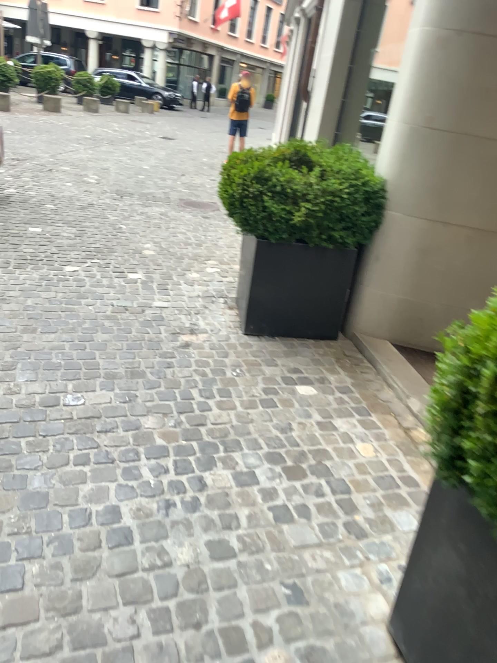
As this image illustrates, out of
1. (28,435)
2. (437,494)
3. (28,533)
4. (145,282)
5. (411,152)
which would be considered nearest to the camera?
(437,494)

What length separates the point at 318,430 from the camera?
2461 millimetres

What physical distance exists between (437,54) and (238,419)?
2.13m

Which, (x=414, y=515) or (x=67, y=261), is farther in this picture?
(x=67, y=261)

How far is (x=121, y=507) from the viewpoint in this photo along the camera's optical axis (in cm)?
185

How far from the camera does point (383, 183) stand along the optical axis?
3117mm

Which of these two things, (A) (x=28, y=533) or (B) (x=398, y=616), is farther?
(A) (x=28, y=533)

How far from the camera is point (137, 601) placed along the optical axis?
1524 millimetres

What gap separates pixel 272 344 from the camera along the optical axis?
10.8 ft

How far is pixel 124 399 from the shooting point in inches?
97.9

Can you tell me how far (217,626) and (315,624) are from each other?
0.27 meters

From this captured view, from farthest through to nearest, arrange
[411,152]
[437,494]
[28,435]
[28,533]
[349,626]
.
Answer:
[411,152]
[28,435]
[28,533]
[349,626]
[437,494]

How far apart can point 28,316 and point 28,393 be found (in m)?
0.89

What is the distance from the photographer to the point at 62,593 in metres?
1.51

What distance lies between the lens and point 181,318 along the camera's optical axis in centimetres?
341

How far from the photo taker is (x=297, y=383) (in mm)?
2863

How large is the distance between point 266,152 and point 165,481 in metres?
1.98

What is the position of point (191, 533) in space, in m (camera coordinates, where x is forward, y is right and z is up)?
(1.79, -0.18, -0.68)

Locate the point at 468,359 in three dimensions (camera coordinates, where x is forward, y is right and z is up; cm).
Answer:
(105, 42, -7)

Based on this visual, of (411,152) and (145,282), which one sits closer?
(411,152)

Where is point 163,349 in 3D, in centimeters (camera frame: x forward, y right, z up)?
(299, -46, -14)

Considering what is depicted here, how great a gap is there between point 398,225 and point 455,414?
2247 mm

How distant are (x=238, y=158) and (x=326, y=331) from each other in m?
1.17
